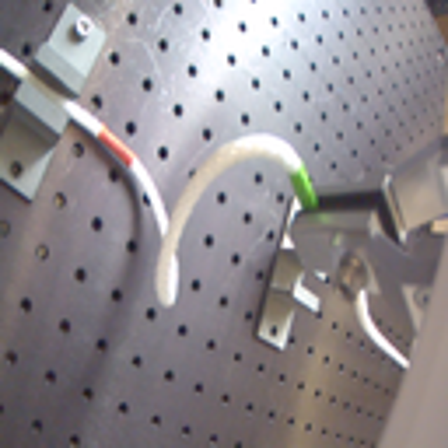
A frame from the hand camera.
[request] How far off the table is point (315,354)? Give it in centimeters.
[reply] 0.0cm.
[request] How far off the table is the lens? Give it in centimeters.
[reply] 21.5cm.
